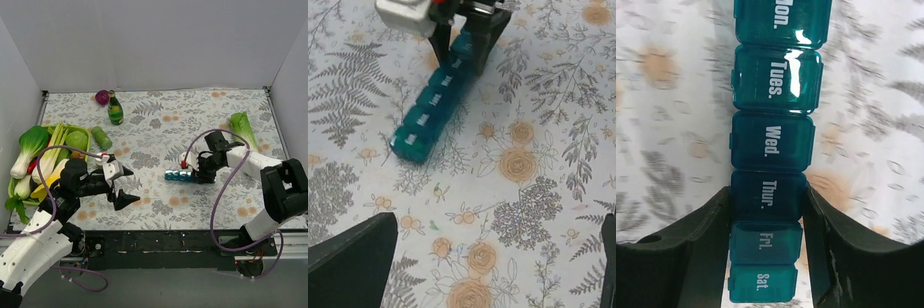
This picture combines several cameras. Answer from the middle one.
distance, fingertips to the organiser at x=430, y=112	26 cm
